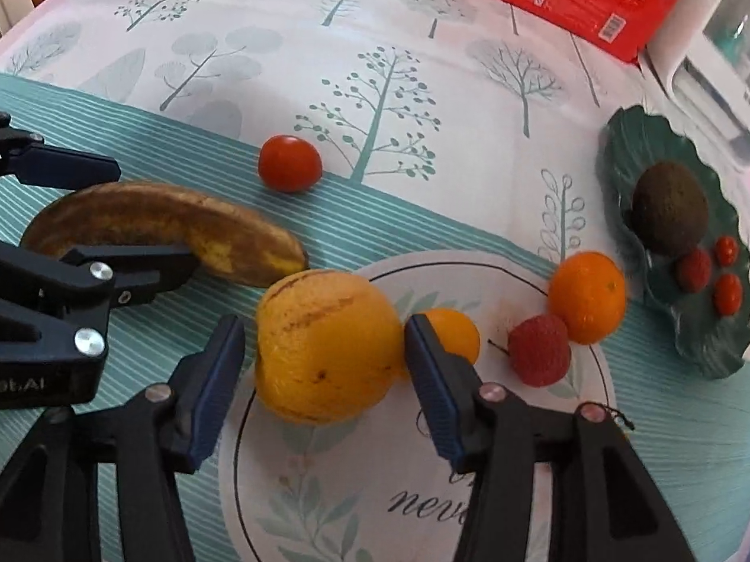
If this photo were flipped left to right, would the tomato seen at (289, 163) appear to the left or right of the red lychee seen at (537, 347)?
right
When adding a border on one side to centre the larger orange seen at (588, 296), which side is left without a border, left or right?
left
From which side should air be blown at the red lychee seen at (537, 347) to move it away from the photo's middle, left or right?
left
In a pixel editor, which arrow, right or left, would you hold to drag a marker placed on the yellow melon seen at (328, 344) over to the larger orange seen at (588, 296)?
right
